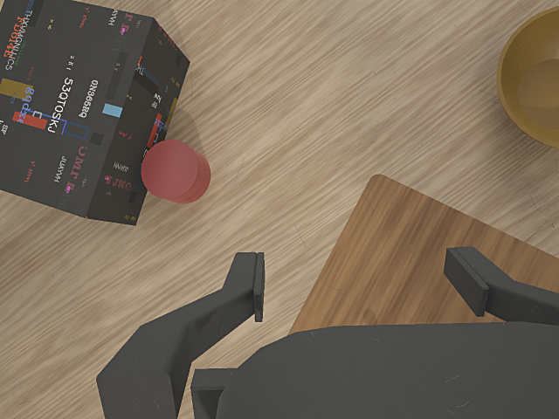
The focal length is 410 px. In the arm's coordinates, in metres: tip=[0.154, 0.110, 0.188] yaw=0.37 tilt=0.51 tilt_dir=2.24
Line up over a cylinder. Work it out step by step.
Cylinder: pixel (175, 172)
Going straight down, the gripper lands at: (352, 259)
Offset right in the image ~ -0.141 m
Offset up in the image ~ 0.075 m
Image right, in the arm's axes = (cos(yaw), sin(yaw)) = (cos(0.37), sin(0.37)) = (0.932, 0.362)
Image up, in the arm's axes = (-sin(yaw), cos(yaw)) = (-0.362, 0.932)
Move = offset right * image right + offset up * image up = -0.141 * (0.932, 0.362) + 0.075 * (-0.362, 0.932) = (-0.159, 0.019) m
New position = tip + move = (0.154, 0.110) + (-0.159, 0.019) = (-0.005, 0.129) m
Distance to move = sqrt((-0.159)**2 + 0.019**2) = 0.160 m
Already lined up (within 0.02 m)? 0.160 >= 0.02, so no
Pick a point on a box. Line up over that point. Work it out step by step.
Box: pixel (83, 104)
Going straight down, the gripper lands at: (352, 259)
Offset right in the image ~ -0.198 m
Offset up in the image ~ 0.123 m
Image right, in the arm's axes = (cos(yaw), sin(yaw)) = (cos(0.37), sin(0.37)) = (0.932, 0.362)
Image up, in the arm's axes = (-sin(yaw), cos(yaw)) = (-0.362, 0.932)
Move = offset right * image right + offset up * image up = -0.198 * (0.932, 0.362) + 0.123 * (-0.362, 0.932) = (-0.229, 0.043) m
New position = tip + move = (0.154, 0.110) + (-0.229, 0.043) = (-0.075, 0.153) m
Distance to move = sqrt((-0.229)**2 + 0.043**2) = 0.233 m
Already lined up (within 0.02 m)? 0.233 >= 0.02, so no
